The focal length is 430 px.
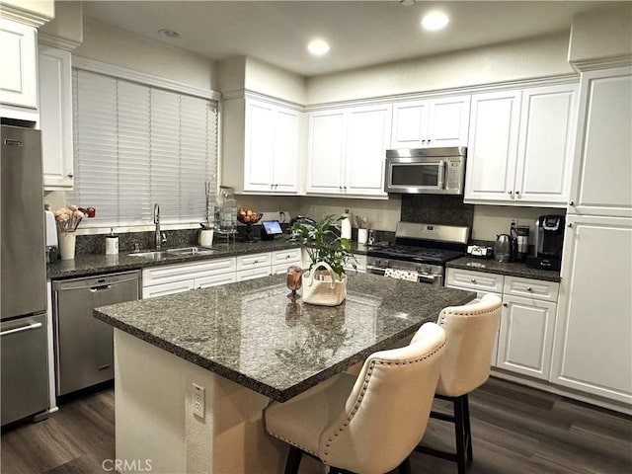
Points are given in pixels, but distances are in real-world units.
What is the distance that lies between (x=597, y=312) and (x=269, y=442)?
250cm

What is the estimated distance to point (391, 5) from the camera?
2.84 m

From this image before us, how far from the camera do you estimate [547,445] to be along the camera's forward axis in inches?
99.6

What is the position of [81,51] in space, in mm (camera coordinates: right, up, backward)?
(-1803, 1423, -3277)

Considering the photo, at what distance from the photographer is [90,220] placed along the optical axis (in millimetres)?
3453

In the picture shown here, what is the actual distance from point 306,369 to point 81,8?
305cm

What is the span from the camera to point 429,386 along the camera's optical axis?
4.50ft

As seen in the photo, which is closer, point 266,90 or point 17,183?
point 17,183

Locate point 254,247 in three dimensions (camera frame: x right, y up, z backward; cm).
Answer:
(-59, -10, -408)

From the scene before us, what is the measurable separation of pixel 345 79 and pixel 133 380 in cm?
357

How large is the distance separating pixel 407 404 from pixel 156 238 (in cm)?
310

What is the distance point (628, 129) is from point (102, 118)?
3.86 meters

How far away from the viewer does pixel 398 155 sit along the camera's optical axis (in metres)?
4.05

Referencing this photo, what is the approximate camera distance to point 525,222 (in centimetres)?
376

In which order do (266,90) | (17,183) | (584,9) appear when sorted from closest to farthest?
(17,183) → (584,9) → (266,90)

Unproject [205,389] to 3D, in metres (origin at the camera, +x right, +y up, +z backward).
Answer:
(-0.38, -0.53, -1.48)

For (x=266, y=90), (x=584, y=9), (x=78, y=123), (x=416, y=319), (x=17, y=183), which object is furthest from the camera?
(x=266, y=90)

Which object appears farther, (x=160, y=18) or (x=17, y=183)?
(x=160, y=18)

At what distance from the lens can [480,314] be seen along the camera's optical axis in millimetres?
1813

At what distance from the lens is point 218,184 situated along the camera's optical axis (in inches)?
174

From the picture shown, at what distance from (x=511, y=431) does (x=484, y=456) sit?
15.3 inches

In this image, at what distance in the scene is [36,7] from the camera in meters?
2.41

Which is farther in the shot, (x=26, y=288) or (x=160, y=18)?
(x=160, y=18)
